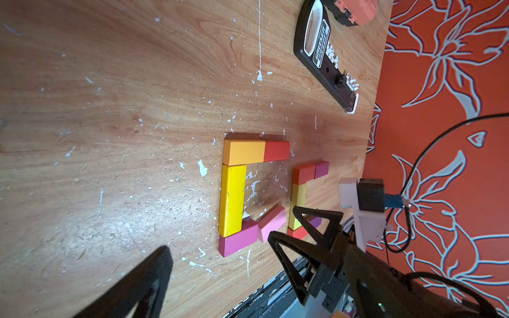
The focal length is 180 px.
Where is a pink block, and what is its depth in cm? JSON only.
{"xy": [232, 243], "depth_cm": 24.8}
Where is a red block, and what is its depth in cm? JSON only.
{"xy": [276, 148], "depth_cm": 27.6}
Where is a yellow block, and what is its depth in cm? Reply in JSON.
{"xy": [234, 173], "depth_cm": 23.0}
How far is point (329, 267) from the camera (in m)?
0.204
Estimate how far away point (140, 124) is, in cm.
16.2
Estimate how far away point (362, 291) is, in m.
0.080
